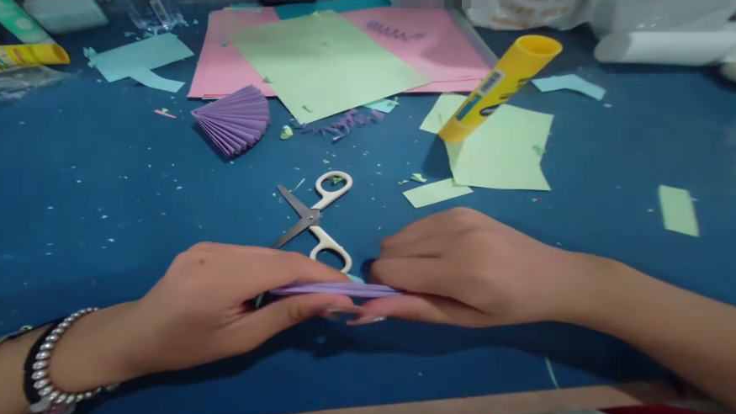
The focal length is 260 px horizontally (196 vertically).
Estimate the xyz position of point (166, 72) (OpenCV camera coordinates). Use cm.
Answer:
(-21.8, -19.7, 24.0)

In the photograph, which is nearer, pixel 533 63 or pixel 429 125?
pixel 533 63

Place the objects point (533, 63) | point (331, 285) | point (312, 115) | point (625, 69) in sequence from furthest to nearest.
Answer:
point (625, 69)
point (312, 115)
point (533, 63)
point (331, 285)

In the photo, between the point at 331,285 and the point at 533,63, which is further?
the point at 533,63

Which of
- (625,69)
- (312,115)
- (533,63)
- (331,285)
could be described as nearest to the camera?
(331,285)

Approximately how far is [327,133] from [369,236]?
132 millimetres

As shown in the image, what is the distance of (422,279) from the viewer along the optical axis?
0.125 m

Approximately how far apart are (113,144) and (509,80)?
317mm

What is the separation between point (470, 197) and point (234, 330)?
8.12 inches

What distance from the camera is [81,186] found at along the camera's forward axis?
0.553 ft

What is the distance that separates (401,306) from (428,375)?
86 millimetres

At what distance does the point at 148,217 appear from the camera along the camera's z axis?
0.171 meters

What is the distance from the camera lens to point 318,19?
316mm

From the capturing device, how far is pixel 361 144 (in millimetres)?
243

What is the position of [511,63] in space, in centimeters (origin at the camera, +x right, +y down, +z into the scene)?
(8.3, -11.6, 18.2)

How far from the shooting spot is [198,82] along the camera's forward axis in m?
0.238

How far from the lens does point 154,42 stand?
0.258 m

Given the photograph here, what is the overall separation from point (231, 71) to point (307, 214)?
0.761 feet

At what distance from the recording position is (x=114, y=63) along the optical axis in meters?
0.232

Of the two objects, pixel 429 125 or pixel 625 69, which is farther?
pixel 625 69

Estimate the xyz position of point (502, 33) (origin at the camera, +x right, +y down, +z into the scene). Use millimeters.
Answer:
(157, -279, 360)

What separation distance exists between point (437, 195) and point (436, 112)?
12.0 centimetres

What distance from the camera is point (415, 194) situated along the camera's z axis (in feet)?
0.747
